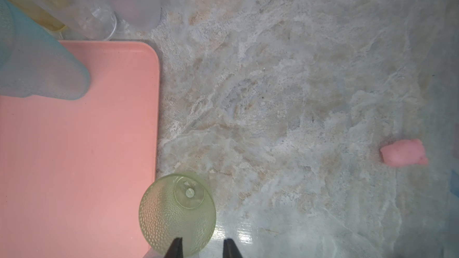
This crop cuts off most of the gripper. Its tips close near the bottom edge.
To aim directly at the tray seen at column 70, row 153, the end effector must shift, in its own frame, down.
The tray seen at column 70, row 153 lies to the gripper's left.
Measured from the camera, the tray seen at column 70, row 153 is 0.278 m away.
